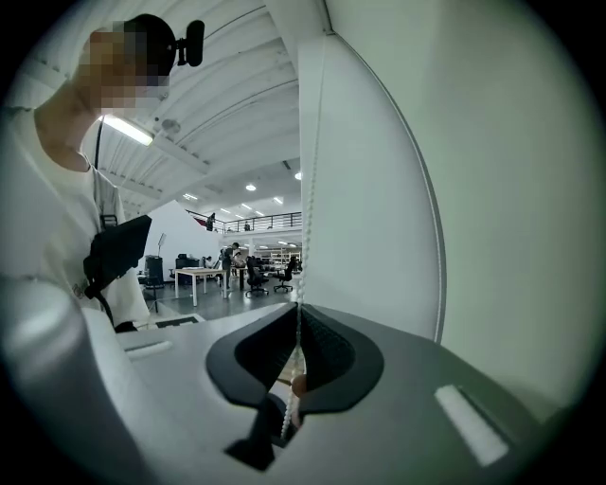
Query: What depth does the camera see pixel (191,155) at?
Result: 62.2 in
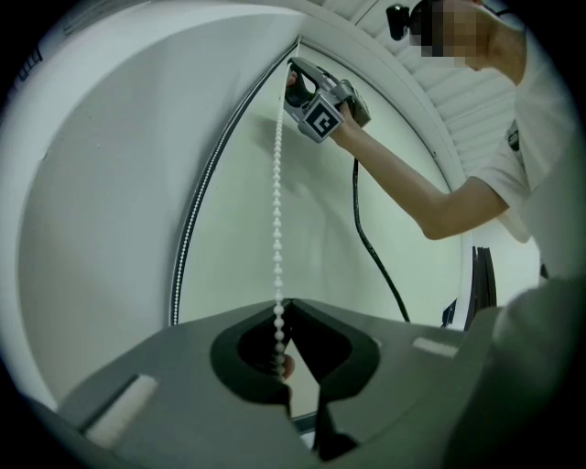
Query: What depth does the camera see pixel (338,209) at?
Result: 11.4 in
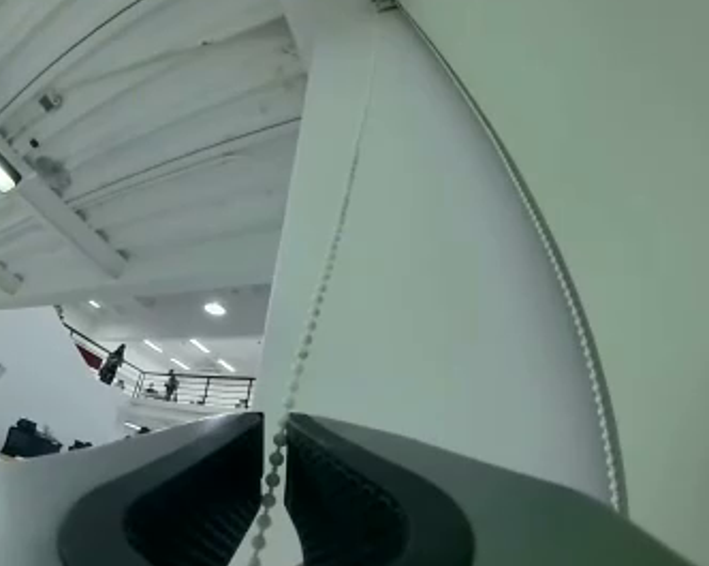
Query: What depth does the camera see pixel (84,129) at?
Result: 44.2 in
